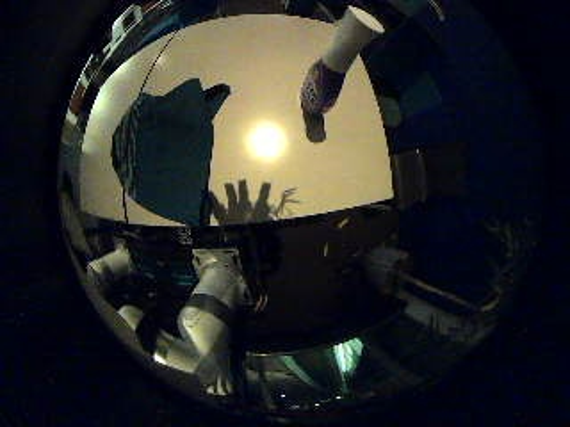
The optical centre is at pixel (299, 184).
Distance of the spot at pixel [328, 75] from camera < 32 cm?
Yep
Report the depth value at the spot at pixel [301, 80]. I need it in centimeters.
Close to 32.0 cm.
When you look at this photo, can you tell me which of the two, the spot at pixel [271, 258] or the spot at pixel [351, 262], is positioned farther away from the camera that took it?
Looks like the spot at pixel [351, 262].
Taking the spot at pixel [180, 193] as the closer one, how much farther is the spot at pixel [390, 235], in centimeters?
Depth difference is 134.9 cm.
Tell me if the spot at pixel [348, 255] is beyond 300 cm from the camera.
Nope
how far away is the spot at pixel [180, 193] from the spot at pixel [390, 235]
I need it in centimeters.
Around 213.7 cm.
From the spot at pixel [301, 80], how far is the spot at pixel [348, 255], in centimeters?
Around 165.8 cm.
